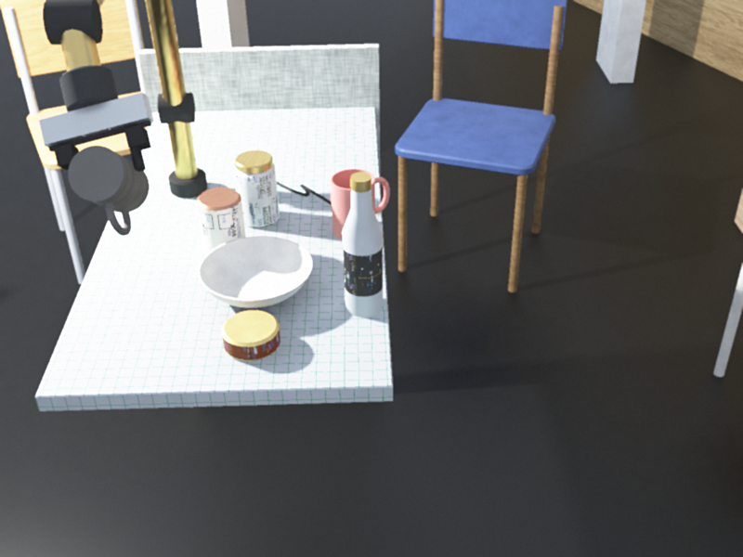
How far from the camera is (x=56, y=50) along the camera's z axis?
9.731 feet

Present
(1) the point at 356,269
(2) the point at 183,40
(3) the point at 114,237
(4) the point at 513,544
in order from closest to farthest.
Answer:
(1) the point at 356,269 → (3) the point at 114,237 → (4) the point at 513,544 → (2) the point at 183,40

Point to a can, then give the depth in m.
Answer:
(220,217), 1.472 m

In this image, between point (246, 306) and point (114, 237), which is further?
point (114, 237)

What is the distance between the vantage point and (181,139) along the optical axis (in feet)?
5.42

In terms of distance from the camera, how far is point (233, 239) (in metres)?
1.50

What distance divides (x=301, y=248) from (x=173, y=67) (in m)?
0.40

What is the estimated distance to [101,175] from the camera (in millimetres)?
1068

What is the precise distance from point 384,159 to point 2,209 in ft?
4.96

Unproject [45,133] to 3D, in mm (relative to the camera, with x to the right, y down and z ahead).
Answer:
(-404, -180, 1115)

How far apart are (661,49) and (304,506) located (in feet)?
11.29

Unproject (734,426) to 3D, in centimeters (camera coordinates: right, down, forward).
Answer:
(97.5, 39.8, 241.4)

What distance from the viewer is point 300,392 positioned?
1267 mm

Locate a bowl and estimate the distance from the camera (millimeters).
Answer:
(254, 270), 1499 millimeters

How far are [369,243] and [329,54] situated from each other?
783 mm

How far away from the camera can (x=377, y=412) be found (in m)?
2.48

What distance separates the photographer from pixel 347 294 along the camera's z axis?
138.7 centimetres

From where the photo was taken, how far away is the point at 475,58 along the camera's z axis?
15.125 feet

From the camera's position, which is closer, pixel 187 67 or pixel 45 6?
pixel 45 6
